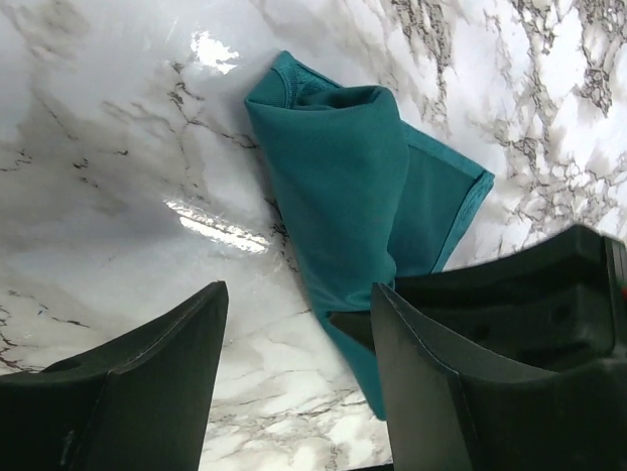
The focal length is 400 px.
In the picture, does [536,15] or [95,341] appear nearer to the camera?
[95,341]

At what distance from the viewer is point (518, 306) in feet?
0.513

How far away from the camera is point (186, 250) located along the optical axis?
6.62 inches

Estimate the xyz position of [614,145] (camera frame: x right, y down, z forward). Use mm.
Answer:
(270, -81, 350)

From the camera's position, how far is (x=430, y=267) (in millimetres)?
256

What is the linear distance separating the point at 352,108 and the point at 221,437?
20.7 centimetres

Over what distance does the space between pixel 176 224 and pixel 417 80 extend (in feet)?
0.436

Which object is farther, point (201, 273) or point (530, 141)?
point (530, 141)

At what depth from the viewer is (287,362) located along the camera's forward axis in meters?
0.239

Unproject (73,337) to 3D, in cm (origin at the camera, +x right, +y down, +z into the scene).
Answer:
(-9.7, 4.1, 15.8)

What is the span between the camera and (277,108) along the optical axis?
0.140 m

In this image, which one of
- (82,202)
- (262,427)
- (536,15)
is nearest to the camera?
(82,202)

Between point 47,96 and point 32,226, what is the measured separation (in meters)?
0.044

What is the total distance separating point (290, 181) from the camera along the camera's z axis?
0.153 m

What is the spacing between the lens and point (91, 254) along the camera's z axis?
0.483 feet

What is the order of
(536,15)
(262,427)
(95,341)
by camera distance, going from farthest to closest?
1. (262,427)
2. (536,15)
3. (95,341)

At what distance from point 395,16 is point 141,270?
0.502 feet

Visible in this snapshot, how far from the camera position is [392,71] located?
18.4cm

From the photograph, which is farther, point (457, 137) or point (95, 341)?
point (457, 137)

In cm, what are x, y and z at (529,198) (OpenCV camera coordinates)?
(17.1, -2.9, 30.9)

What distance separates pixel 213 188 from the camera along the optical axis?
162 millimetres

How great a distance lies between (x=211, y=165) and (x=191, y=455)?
0.334 ft

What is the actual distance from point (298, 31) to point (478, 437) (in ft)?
0.483
